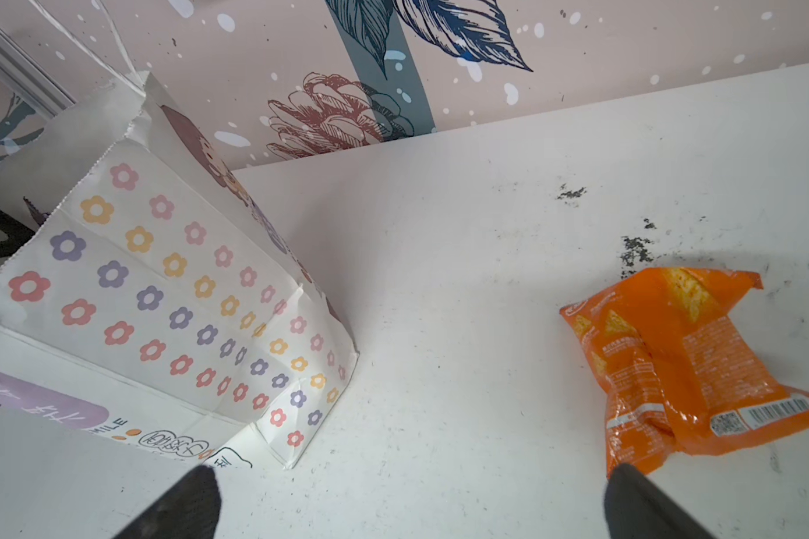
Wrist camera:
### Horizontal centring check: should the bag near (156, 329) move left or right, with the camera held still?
Right.

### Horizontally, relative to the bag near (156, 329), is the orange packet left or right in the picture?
Right.

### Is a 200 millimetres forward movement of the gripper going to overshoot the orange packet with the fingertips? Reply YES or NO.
YES.

